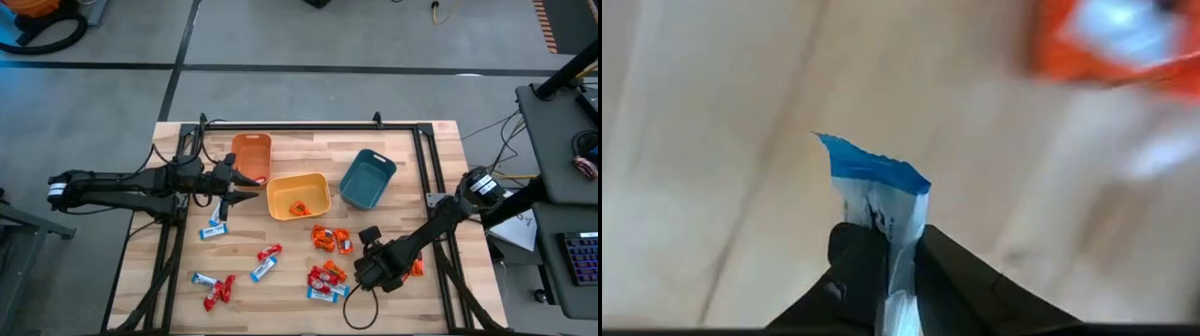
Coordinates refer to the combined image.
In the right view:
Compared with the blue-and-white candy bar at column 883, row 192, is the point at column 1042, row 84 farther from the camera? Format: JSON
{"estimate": true}
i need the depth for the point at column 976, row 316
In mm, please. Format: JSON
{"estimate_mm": 63}
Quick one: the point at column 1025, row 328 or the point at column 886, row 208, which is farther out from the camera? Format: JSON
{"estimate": "point at column 886, row 208"}
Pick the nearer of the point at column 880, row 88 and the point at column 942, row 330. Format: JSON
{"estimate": "point at column 942, row 330"}
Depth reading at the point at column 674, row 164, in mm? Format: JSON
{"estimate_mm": 118}
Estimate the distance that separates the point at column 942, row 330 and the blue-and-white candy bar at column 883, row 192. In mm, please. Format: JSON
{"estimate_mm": 32}
